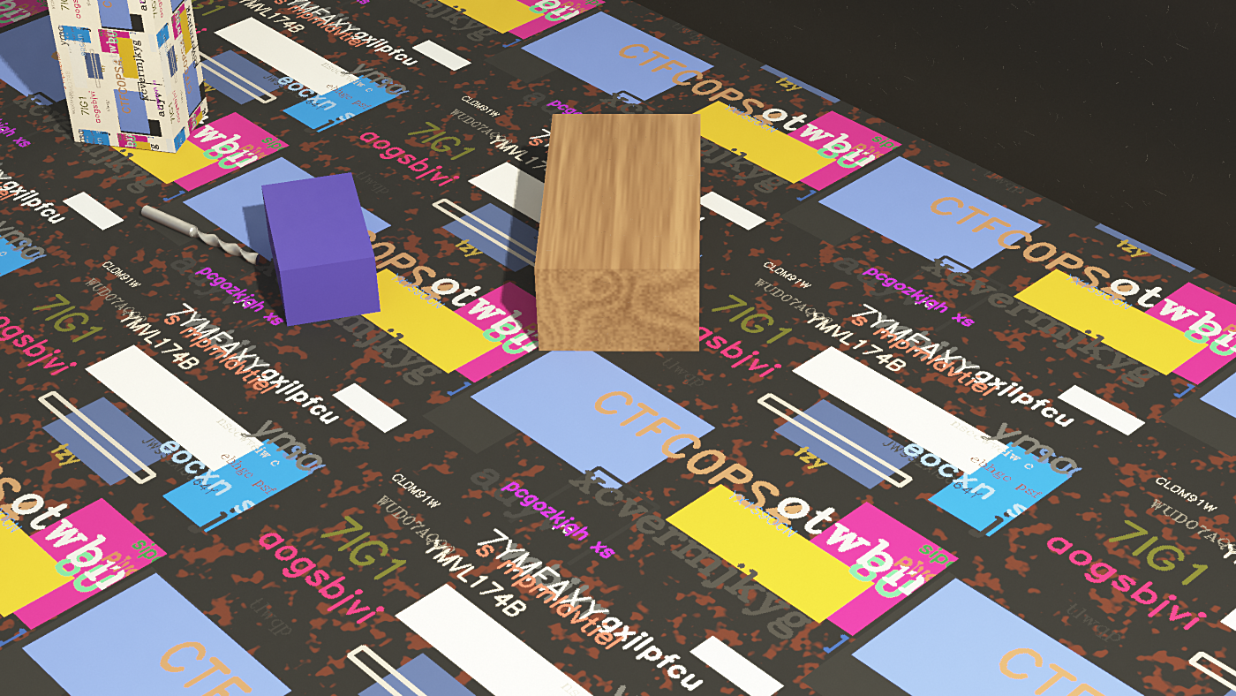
Would a 14 centimetres slot accommodate the block seen at [620, 234] widthwise? Write 1 for yes and 0 for no.
1
How far does the camera sit from the block seen at [620, 234]? [centimeters] Tell me briefly.
Maybe 81.3 centimetres.
Please report the distance between the lens and the drill bit. [centimeters] Answer in a sentence.
I'd say 88.2 centimetres.
